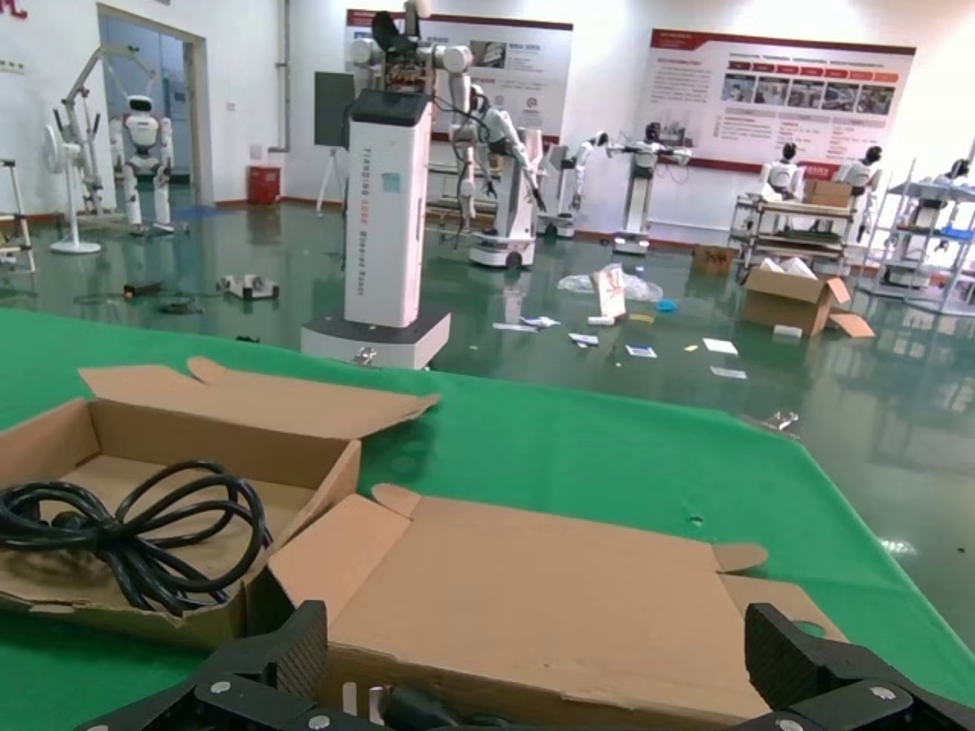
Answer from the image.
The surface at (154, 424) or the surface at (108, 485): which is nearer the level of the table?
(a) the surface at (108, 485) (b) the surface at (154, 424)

a

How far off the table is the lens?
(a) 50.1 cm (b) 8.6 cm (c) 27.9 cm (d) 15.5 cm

c

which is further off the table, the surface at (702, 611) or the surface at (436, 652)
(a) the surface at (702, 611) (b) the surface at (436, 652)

b

